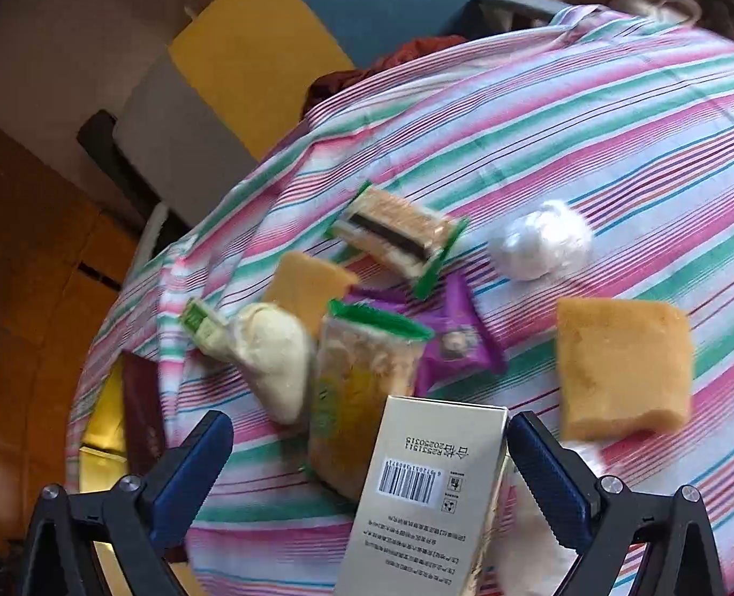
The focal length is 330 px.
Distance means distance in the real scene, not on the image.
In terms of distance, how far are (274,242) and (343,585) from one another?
0.967 feet

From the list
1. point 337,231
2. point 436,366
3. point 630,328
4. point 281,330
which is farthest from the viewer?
point 337,231

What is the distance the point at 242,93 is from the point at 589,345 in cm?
93.5

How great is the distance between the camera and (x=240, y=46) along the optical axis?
0.62m

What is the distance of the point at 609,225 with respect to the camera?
158 mm

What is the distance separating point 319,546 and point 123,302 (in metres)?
0.64

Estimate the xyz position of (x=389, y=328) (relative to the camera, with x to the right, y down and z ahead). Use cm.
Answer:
(1.0, 1.3, 14.5)

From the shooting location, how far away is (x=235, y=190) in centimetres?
37.2

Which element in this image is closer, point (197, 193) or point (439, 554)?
point (439, 554)

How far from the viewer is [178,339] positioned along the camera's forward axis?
13.52 inches

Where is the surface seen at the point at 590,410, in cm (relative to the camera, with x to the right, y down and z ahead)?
(8.5, 4.1, 9.8)

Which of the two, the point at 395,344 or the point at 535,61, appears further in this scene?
the point at 535,61

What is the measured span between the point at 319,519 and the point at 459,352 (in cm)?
13.1

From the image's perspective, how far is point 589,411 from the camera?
98 millimetres

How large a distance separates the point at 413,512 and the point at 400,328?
0.254ft

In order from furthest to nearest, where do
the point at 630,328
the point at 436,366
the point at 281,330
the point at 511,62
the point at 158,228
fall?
the point at 158,228 > the point at 511,62 > the point at 281,330 > the point at 436,366 > the point at 630,328

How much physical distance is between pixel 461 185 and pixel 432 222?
55mm

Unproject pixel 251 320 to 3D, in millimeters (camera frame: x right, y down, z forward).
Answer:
(-65, 12, 178)

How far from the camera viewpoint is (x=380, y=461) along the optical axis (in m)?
0.12

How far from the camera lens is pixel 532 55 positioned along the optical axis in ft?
0.88

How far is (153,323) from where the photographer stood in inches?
17.04

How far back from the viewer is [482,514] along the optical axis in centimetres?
9.2

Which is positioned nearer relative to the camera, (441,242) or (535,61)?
(441,242)
